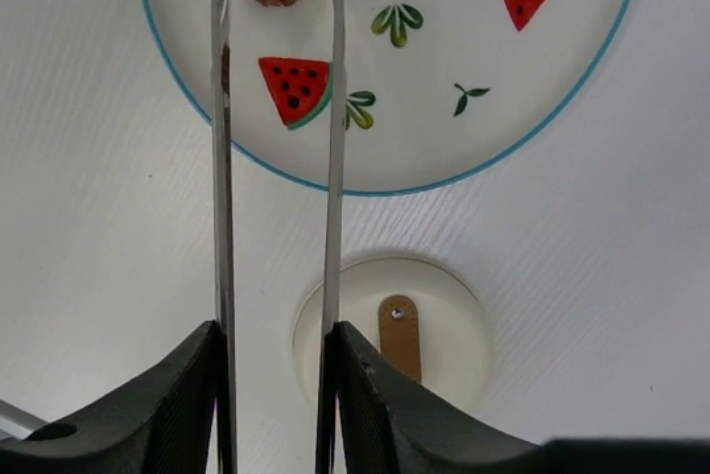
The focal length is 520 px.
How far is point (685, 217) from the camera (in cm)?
25.7
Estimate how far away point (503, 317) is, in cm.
28.1
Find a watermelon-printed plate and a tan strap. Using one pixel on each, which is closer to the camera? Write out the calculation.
Watermelon-printed plate: pixel (477, 36), depth ≈ 22.8 cm
Tan strap: pixel (397, 310), depth ≈ 25.6 cm
Comparison: 22.8 < 25.6
Closer: watermelon-printed plate
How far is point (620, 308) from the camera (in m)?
0.276
